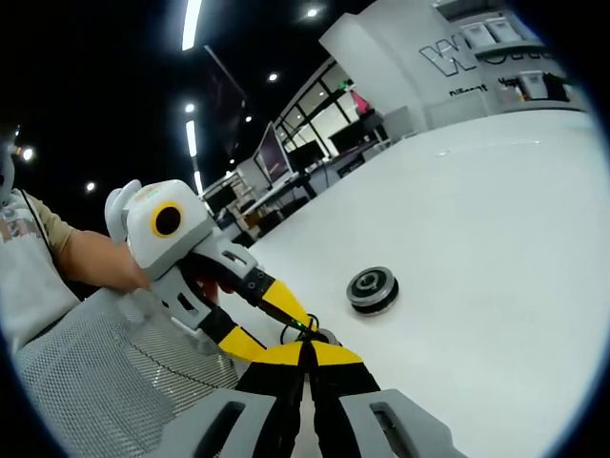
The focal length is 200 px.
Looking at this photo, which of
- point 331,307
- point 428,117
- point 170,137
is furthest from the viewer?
point 170,137

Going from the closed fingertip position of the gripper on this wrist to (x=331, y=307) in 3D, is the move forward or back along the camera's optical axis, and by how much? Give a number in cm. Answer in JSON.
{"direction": "forward", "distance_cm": 6.1}

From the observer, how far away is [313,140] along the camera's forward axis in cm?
250.6

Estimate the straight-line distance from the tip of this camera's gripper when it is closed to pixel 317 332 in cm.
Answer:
1.4

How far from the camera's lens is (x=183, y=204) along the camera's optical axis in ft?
0.453

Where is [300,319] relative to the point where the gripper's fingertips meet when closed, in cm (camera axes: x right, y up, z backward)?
(-0.9, 0.7, -1.2)

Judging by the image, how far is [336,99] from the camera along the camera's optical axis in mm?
2769

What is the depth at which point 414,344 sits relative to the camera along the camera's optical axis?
0.105 metres

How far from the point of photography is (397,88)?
5.025ft

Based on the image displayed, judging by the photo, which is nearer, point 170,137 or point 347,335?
point 347,335

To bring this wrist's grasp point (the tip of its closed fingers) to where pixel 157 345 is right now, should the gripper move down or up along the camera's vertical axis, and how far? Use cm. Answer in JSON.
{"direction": "down", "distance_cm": 10.6}

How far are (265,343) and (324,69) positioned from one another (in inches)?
145.27

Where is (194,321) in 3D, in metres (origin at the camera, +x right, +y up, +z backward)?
(-0.082, -0.057, -0.122)

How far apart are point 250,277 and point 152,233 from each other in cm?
8.5

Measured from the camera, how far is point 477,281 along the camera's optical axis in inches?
4.23

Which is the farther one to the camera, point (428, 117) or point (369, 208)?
point (428, 117)

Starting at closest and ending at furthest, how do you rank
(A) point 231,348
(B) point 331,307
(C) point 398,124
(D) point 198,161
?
(A) point 231,348, (B) point 331,307, (C) point 398,124, (D) point 198,161

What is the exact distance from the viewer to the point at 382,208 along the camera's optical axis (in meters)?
0.316

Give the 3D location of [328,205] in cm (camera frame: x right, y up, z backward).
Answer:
(5.5, 9.8, -52.8)

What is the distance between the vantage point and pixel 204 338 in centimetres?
12.0

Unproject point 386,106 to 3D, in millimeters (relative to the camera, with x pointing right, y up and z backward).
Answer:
(895, 1542, -1779)

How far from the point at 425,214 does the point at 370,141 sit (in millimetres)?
2284

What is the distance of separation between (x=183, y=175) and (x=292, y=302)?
4.492 m

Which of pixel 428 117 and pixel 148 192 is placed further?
pixel 428 117

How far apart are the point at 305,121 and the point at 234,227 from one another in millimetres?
2521

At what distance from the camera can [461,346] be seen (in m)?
0.081

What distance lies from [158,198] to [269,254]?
33.2 cm
